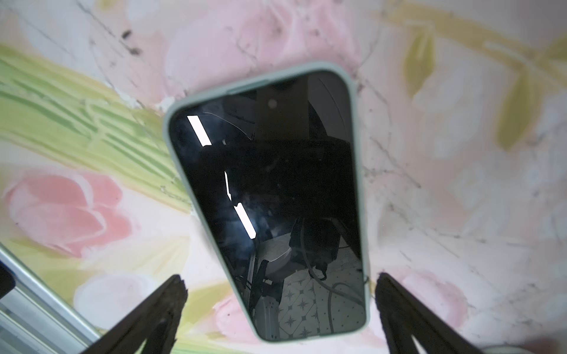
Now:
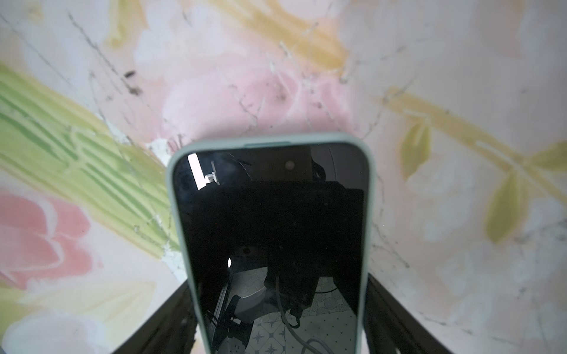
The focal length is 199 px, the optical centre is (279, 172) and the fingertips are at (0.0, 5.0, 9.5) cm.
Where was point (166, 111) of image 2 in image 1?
[168, 68]
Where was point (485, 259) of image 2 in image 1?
[497, 168]
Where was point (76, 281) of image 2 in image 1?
[122, 244]
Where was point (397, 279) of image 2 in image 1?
[410, 200]
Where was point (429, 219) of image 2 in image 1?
[438, 136]
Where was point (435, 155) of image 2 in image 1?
[440, 65]
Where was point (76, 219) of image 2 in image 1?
[109, 188]
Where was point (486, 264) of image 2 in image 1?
[498, 173]
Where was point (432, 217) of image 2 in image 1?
[441, 133]
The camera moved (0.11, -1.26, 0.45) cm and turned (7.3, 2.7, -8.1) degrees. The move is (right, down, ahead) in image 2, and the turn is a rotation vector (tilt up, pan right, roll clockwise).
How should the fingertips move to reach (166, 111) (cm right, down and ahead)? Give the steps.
Same point in image 1: (168, 68)
Lens distortion: small, but non-square pixels can throw off triangulation
Depth by eye ≈ 7.6 cm
Right of the camera = (x - centre x) * depth / focal length = (166 - 279) * 7.6 / 199 = -4.3 cm
Down from the camera = (y - centre y) * depth / focal length = (111 - 172) * 7.6 / 199 = -2.3 cm
Offset = (right, down, depth) - fingertips = (-4.3, -2.3, 7.6) - (0.0, 5.0, 9.5) = (-4.3, -7.3, -1.9) cm
Between the fingers? no
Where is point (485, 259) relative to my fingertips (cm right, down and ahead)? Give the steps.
Same point in image 1: (497, 168)
Lens distortion: small, but non-square pixels can throw off triangulation
Depth by eye ≈ 8.6 cm
Right of the camera ≈ 9.0 cm
Down from the camera ≈ 3.5 cm
Offset = (right, down, depth) - fingertips = (9.0, 3.5, 8.6) - (0.0, 5.0, 9.5) = (9.0, -1.5, -0.9) cm
Between the fingers? no
